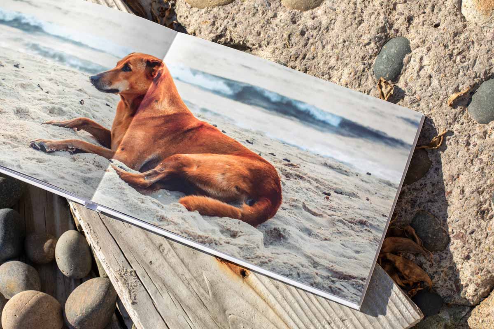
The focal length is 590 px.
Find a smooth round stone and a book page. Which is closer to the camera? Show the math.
Smooth round stone: at (73, 255), depth: about 65.8 cm
Book page: at (263, 165), depth: about 59.2 cm
Depths: 59.2 < 65.8
Closer: book page
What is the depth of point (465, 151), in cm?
59.7
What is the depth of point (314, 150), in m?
0.60
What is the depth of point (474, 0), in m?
0.60
